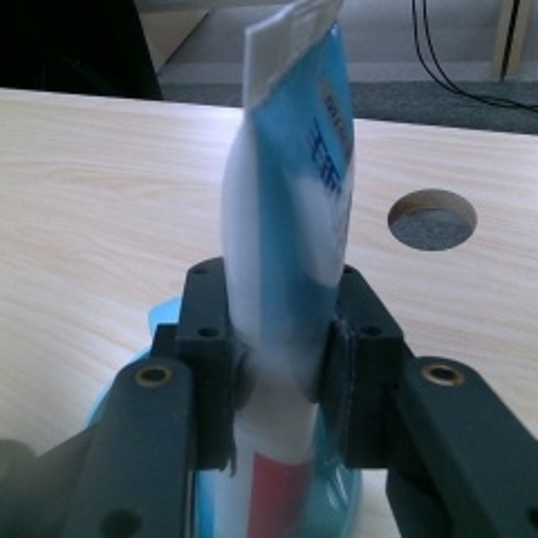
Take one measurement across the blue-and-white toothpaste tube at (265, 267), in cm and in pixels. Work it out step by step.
Actual span ≈ 1.8 cm
Opposite edges: (226, 266), (338, 271)
Span in the image = √((338 − 226)² + (271 − 266)²) = 112 px
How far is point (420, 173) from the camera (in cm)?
31.6
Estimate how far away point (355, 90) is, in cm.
144.8
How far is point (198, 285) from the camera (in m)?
0.094
